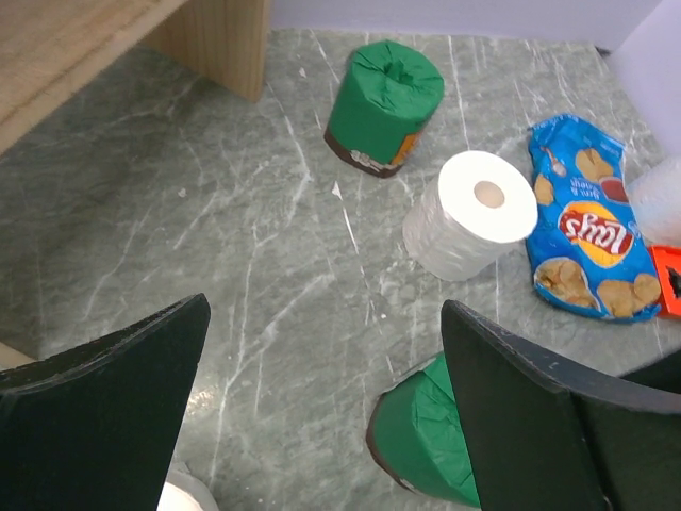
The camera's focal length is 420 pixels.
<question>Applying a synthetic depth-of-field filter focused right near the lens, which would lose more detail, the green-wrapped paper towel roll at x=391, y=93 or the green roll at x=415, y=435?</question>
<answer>The green-wrapped paper towel roll.</answer>
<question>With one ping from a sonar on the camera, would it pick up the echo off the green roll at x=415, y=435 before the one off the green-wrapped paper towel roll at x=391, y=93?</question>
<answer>Yes.</answer>
